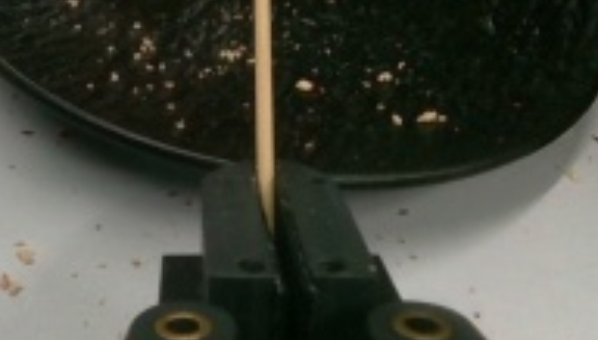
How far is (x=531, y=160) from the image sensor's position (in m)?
0.203

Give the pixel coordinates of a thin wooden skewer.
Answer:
(260, 7)

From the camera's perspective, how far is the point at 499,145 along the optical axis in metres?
0.171

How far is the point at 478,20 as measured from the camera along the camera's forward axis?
22.5 cm

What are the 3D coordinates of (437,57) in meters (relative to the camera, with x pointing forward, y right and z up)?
(0.208, 0.040, 0.033)

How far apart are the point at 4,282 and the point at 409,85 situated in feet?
0.390

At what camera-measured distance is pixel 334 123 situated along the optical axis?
174 millimetres

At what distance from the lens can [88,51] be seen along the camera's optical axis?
0.169 metres

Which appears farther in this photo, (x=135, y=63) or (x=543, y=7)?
(x=543, y=7)

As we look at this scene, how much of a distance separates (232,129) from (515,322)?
79 mm

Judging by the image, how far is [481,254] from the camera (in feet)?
0.577

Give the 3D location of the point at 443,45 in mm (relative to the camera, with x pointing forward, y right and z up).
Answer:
(214, 43, 38)

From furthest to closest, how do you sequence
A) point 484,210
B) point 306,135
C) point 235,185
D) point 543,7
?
1. point 543,7
2. point 484,210
3. point 306,135
4. point 235,185

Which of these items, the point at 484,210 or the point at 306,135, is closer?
the point at 306,135

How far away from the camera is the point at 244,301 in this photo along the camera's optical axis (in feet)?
0.252

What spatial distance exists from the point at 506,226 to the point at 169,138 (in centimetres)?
9.2

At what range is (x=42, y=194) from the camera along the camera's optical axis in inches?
6.12
